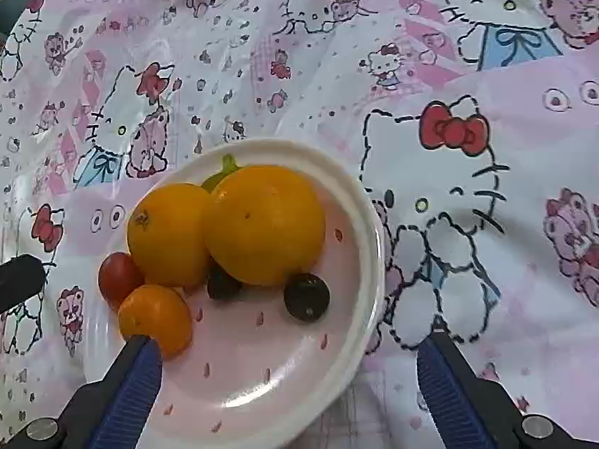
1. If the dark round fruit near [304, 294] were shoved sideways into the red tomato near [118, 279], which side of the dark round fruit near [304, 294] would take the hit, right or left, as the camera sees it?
Left.
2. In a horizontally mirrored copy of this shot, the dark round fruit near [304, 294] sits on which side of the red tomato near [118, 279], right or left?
Left.
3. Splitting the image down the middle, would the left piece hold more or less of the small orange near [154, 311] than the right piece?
More.
